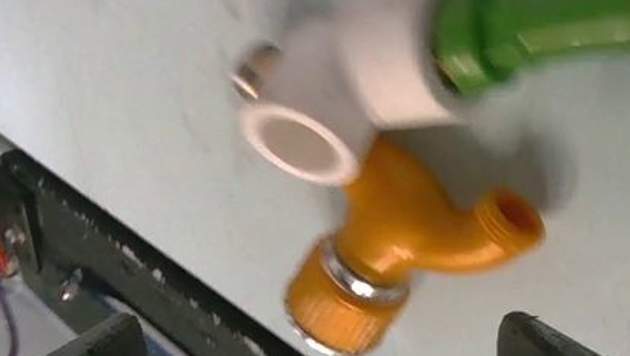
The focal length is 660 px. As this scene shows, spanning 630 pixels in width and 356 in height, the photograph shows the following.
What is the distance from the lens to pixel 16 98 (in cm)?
40.7

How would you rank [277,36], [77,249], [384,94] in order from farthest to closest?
[77,249] → [277,36] → [384,94]

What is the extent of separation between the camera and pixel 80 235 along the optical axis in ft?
1.341

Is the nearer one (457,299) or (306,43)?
(306,43)

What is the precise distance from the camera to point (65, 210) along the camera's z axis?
41.0 centimetres

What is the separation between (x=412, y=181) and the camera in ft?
0.644

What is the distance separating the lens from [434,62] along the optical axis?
155mm

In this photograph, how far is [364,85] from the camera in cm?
16.3

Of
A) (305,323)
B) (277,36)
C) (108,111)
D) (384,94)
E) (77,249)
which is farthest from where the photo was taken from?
(77,249)

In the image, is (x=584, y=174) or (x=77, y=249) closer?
(x=584, y=174)

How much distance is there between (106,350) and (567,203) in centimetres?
12.5

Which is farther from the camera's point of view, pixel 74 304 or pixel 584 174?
pixel 74 304

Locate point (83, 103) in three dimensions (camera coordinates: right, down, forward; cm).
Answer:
(-12.0, -3.8, 35.0)

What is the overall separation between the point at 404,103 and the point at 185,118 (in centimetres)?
15.2

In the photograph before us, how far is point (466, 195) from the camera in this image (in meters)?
0.202

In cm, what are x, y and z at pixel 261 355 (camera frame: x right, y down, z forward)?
(-2.5, 8.5, 31.2)

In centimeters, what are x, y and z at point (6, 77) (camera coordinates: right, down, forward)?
(-18.5, -6.0, 40.6)

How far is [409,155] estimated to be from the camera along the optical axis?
0.206m

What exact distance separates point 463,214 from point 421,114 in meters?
0.038

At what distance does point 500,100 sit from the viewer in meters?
0.184

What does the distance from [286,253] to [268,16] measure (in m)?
0.095

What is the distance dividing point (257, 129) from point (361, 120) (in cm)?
3.0

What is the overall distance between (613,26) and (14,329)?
1.876 ft
